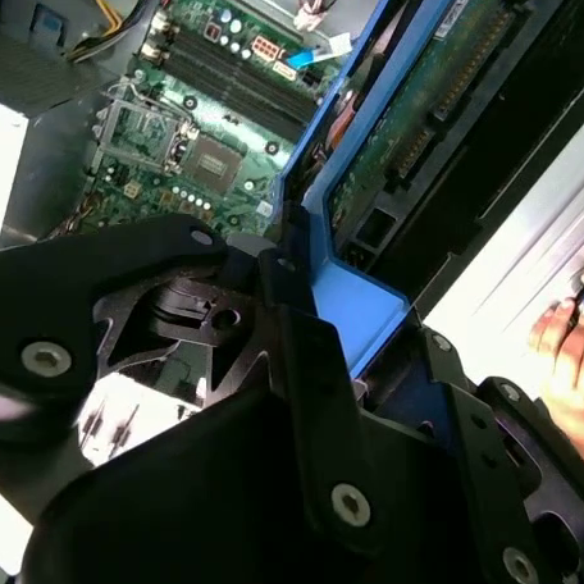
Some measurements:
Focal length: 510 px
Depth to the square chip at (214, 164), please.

The depth is 43.1 centimeters.

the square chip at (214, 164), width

Something like 4.2 centimeters.

